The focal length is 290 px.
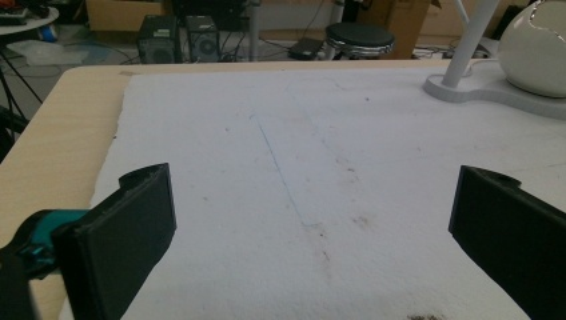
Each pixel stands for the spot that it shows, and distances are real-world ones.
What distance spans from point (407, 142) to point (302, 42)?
226.3cm

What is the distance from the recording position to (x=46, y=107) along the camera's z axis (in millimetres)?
324

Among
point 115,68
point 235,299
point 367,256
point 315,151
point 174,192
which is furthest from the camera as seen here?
point 115,68

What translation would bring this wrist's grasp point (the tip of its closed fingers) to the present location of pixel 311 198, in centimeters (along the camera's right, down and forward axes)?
(1.2, 2.1, 10.7)

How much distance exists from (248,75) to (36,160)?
246 millimetres

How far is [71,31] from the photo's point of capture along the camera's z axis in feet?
8.100

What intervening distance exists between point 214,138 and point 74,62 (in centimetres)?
232.4

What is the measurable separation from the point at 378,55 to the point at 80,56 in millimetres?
2074

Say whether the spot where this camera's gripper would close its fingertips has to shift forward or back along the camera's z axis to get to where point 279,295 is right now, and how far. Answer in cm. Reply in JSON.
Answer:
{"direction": "forward", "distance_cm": 4.7}

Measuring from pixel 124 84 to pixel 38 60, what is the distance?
7.292ft

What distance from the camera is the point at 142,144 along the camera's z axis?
0.833 ft

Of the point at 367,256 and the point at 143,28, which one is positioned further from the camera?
the point at 143,28

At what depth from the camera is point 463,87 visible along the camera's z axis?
386mm

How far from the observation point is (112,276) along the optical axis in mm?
60

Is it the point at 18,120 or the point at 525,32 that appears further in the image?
the point at 18,120

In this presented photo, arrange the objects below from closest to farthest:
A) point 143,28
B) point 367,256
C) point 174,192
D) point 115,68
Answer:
1. point 367,256
2. point 174,192
3. point 115,68
4. point 143,28

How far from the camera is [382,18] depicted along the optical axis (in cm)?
210.4

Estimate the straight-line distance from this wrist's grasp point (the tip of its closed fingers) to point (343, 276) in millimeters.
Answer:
90

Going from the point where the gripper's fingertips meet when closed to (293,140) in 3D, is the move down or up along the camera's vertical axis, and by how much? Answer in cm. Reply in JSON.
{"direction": "up", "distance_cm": 2.6}

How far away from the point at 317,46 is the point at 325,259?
2328 mm

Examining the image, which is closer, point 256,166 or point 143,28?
point 256,166

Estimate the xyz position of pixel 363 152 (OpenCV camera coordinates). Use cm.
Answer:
(7.6, -0.7, 27.3)

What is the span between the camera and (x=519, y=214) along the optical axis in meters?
0.065

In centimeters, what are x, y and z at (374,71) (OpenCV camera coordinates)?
(13.8, -13.4, 43.6)

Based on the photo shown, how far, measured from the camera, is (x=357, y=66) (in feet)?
1.528

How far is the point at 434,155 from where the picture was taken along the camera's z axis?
0.279m

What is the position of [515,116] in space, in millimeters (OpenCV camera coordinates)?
(293, -55, 362)
